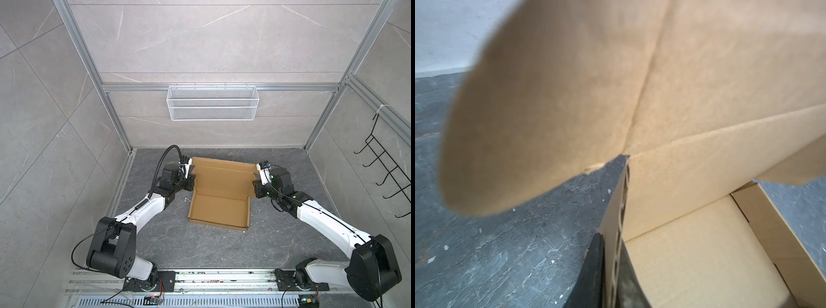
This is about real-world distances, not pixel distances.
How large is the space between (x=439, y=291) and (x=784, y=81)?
0.309 m

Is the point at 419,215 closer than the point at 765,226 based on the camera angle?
Yes

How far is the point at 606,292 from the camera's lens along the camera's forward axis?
0.062 m

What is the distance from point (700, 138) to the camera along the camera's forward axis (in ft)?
0.241

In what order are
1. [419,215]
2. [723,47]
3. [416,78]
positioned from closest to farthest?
[723,47], [419,215], [416,78]

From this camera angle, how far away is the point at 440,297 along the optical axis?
0.551 ft

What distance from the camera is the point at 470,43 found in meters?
0.283

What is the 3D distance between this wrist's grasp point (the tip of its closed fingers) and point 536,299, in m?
0.165

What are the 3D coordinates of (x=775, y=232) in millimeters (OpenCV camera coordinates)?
(224, 107, 277)

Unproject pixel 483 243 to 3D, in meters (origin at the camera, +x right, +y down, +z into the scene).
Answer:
(-0.162, 0.099, 0.196)

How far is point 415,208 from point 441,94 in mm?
171

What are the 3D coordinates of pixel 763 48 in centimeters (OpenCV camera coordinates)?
(3.9, -2.7, 5.0)

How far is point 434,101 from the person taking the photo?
0.245 m

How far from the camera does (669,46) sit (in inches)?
1.57

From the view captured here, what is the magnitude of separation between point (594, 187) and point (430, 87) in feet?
1.008

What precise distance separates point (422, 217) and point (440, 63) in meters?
0.251

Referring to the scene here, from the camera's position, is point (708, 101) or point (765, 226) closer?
point (708, 101)

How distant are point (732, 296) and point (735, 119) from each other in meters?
0.288

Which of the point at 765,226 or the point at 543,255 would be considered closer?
the point at 543,255

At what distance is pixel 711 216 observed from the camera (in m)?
0.302

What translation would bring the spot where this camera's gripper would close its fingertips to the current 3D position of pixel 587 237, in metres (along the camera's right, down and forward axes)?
(-0.037, 0.059, 0.138)

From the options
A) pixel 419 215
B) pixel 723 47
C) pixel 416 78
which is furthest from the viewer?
pixel 416 78

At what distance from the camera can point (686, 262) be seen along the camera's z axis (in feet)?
0.852

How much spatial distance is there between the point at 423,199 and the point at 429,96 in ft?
0.524

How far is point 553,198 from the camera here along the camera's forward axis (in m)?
0.242

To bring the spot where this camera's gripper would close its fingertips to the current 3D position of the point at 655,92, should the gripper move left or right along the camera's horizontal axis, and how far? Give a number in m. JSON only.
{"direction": "right", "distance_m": 0.018}

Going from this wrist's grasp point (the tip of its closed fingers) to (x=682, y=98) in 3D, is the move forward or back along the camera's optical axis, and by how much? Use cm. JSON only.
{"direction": "back", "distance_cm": 4.4}
